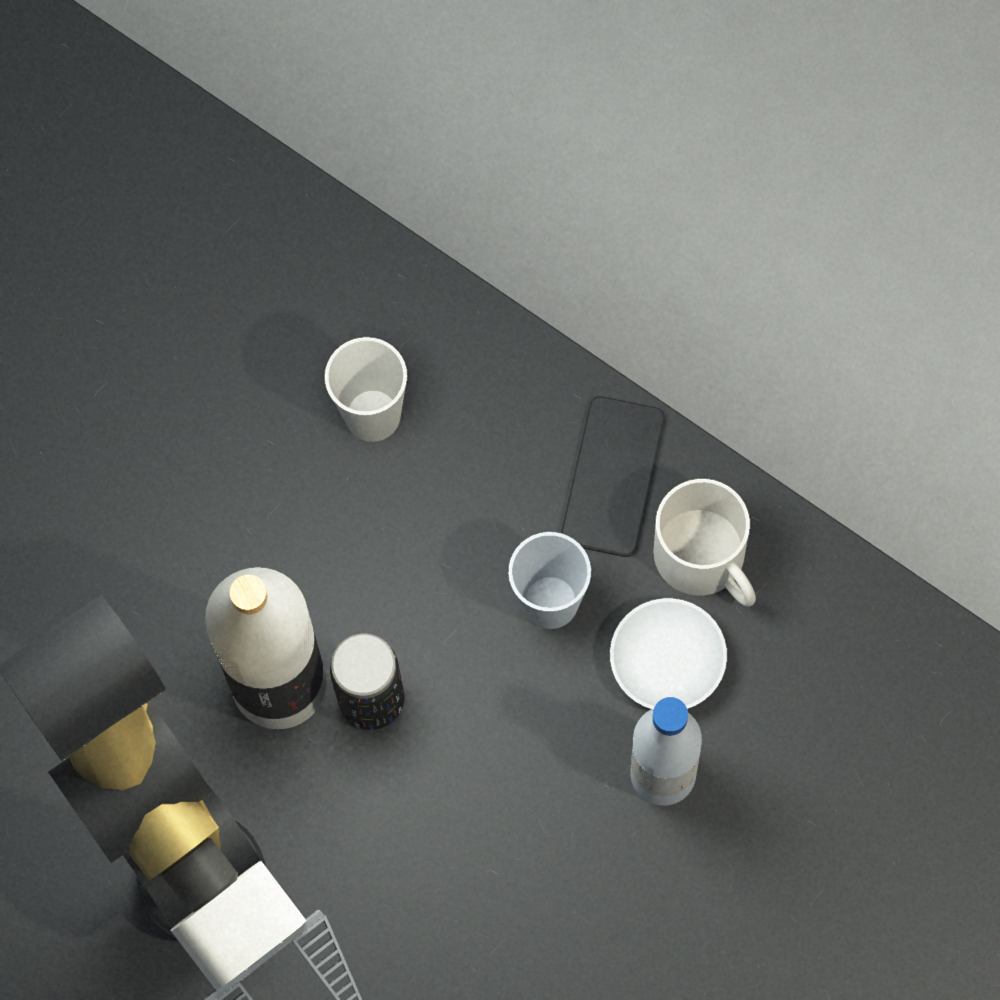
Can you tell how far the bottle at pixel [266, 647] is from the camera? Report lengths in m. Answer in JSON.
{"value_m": 2.84}
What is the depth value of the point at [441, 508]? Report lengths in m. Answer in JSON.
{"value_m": 3.14}
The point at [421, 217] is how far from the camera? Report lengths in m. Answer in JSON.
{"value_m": 3.96}
